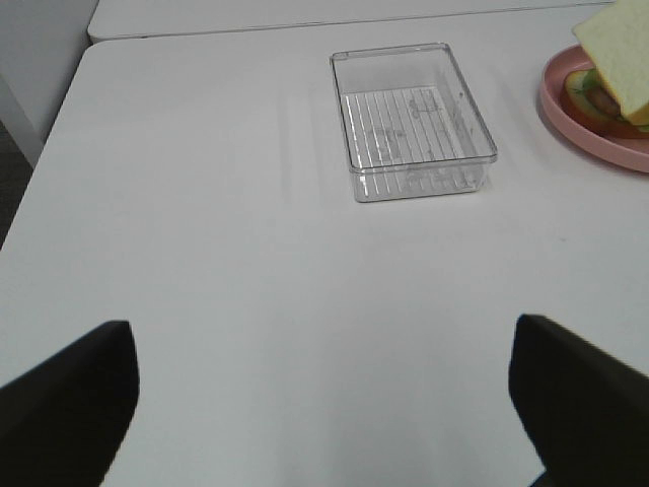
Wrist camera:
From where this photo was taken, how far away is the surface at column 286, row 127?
I'd say 0.556 m.
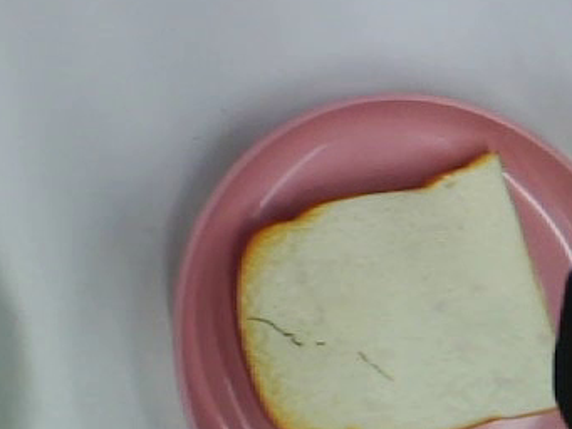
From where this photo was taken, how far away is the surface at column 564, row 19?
I'd say 0.417 m.
